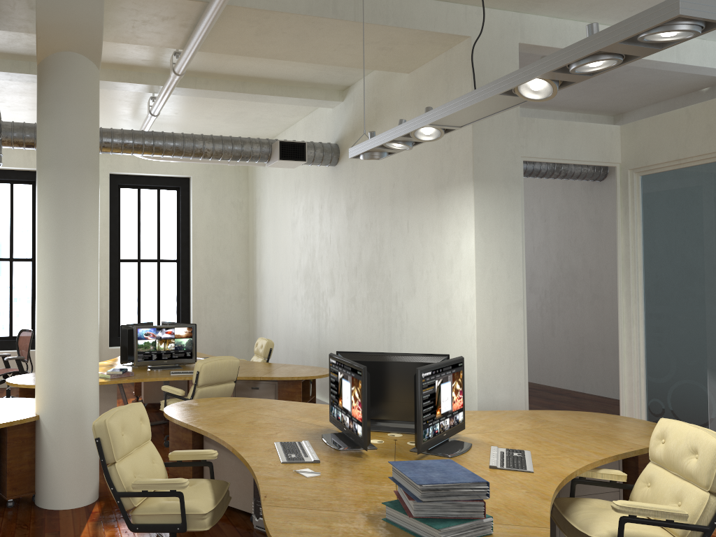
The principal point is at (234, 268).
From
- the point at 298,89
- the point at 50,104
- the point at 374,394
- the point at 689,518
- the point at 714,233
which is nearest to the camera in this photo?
the point at 689,518

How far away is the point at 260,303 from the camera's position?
11729 millimetres

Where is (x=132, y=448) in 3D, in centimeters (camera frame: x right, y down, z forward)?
(-63, 112, 385)

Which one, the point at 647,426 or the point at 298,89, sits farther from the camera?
the point at 298,89

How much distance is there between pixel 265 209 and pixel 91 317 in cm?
675

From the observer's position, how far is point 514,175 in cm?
596

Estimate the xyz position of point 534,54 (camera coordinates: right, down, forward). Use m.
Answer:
(3.46, -2.46, 7.14)

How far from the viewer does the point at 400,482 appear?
9.10ft

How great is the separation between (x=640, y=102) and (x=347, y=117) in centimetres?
446

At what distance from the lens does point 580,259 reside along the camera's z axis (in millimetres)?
10377

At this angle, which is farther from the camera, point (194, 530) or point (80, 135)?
point (80, 135)

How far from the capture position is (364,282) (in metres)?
7.84

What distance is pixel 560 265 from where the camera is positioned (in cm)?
1077

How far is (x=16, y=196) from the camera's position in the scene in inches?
699

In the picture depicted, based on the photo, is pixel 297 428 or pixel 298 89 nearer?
pixel 297 428

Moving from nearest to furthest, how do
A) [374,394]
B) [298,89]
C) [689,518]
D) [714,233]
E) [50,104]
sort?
[689,518] → [374,394] → [50,104] → [714,233] → [298,89]

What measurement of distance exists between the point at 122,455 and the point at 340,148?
5.94 metres

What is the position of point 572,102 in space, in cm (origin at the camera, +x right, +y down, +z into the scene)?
(491, -241, 901)

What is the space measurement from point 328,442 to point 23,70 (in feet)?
18.5

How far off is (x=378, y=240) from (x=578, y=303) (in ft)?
16.5

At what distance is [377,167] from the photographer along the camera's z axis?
24.7ft

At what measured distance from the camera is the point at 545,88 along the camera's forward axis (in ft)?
11.3

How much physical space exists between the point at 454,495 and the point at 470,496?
64 mm
